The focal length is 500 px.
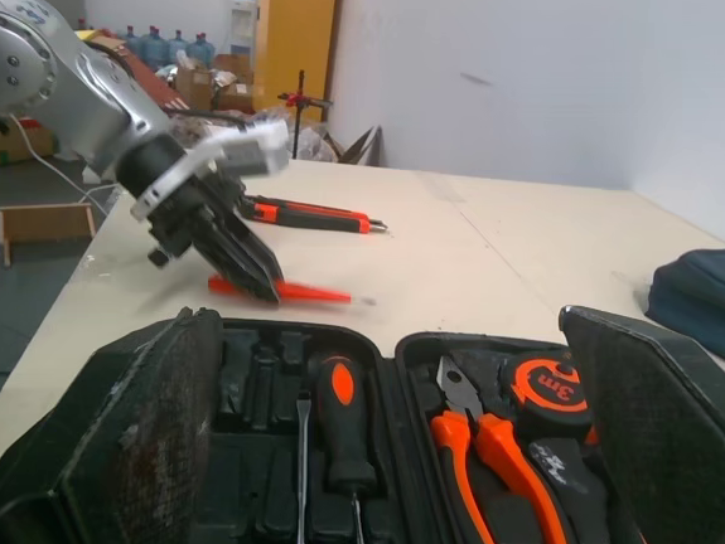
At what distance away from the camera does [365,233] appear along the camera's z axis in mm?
520

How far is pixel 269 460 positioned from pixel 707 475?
0.666 ft

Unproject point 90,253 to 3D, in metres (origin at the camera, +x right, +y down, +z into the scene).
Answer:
(-0.216, -0.014, 0.391)

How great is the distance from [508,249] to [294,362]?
332mm

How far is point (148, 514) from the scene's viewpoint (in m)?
0.063

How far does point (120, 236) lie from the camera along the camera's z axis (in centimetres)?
42.5

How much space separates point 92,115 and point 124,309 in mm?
126

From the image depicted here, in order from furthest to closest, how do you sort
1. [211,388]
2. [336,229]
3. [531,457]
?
1. [336,229]
2. [531,457]
3. [211,388]

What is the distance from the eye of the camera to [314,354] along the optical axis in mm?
303

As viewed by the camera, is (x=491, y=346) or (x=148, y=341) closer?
(x=148, y=341)

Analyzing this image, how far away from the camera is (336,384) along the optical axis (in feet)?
0.879

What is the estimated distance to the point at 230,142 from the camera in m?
0.309

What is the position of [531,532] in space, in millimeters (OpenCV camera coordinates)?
(73, 112, 213)

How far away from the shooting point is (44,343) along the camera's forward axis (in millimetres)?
297

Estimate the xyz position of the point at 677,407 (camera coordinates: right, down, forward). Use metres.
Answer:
(0.042, 0.018, 0.066)

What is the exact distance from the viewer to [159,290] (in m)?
0.362

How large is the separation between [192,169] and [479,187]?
0.512 meters

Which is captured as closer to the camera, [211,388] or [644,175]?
[211,388]

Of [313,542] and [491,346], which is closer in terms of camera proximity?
[313,542]

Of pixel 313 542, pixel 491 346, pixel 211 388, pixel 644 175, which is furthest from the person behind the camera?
pixel 644 175

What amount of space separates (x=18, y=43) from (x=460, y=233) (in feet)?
1.401

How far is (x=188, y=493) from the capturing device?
0.249ft

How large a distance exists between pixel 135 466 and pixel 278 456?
7.15 inches
